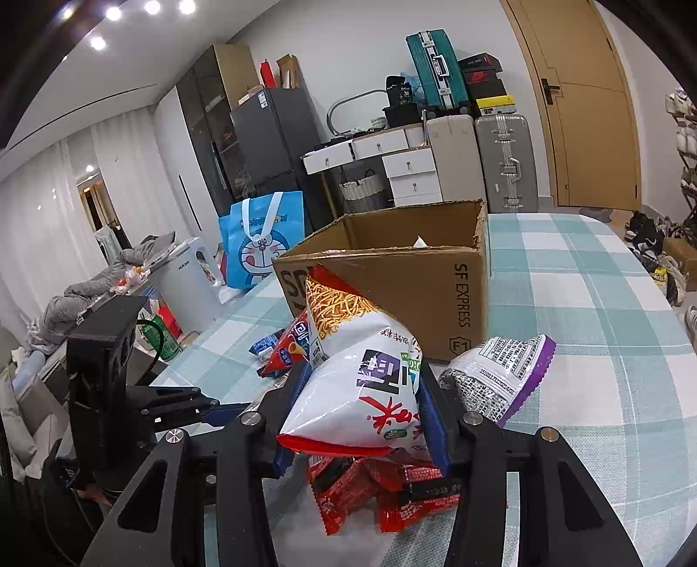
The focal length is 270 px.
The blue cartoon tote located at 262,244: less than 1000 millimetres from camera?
yes
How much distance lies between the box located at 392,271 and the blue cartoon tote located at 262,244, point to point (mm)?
604 millimetres
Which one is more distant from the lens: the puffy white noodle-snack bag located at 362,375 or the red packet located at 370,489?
the red packet
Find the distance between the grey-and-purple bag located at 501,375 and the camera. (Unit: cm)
13.9 centimetres
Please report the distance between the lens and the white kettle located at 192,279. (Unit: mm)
624 millimetres
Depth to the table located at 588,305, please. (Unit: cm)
23.0 centimetres
